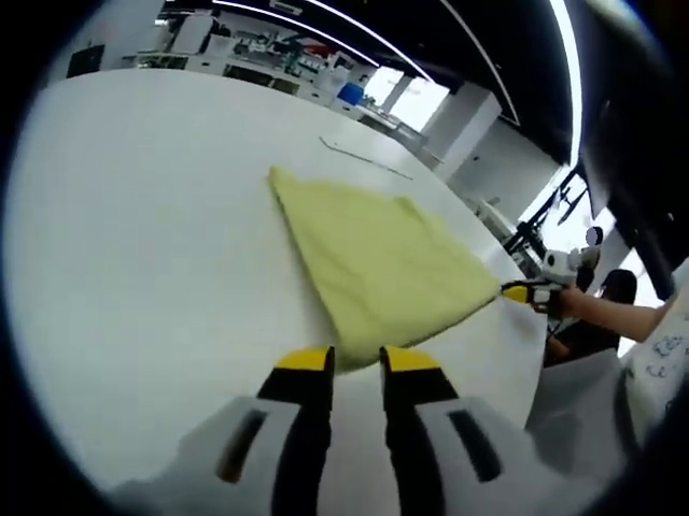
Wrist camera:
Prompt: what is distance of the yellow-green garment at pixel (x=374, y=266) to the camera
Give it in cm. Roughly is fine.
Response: Roughly 21 centimeters.

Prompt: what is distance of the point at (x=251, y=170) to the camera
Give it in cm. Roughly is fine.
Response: Roughly 23 centimeters.

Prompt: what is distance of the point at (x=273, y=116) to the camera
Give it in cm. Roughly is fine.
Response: Roughly 42 centimeters.

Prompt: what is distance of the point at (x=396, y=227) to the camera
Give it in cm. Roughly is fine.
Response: Roughly 30 centimeters.

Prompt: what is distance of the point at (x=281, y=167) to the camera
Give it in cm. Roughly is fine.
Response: Roughly 26 centimeters.

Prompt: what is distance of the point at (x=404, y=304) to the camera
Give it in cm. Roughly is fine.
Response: Roughly 19 centimeters.

